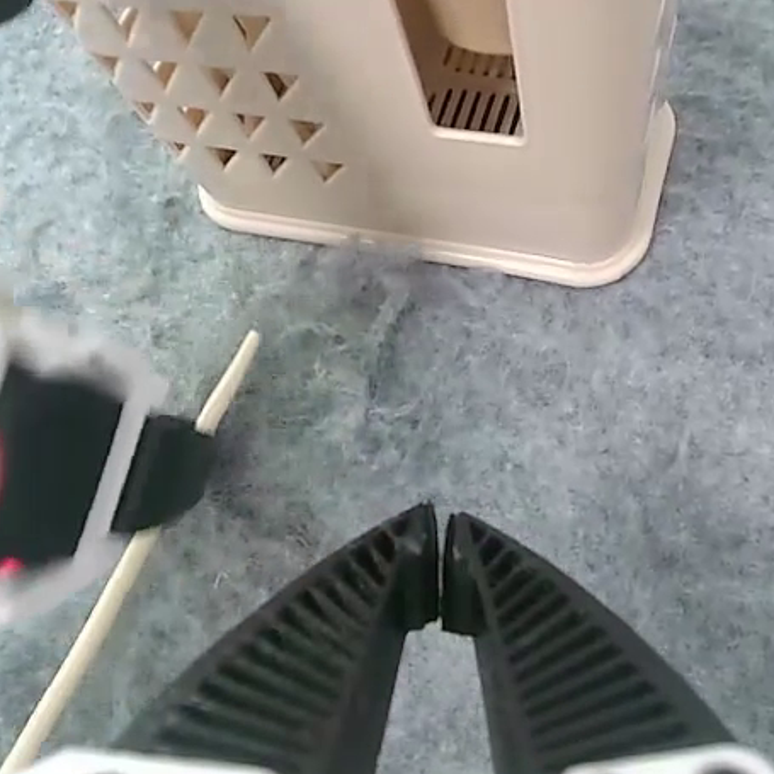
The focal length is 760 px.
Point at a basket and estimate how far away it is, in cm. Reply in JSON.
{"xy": [444, 164], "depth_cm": 17.9}
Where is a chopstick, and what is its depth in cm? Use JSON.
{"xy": [104, 608], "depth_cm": 19.7}
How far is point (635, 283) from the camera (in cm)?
20.9
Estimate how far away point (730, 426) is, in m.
0.191
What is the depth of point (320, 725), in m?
0.084
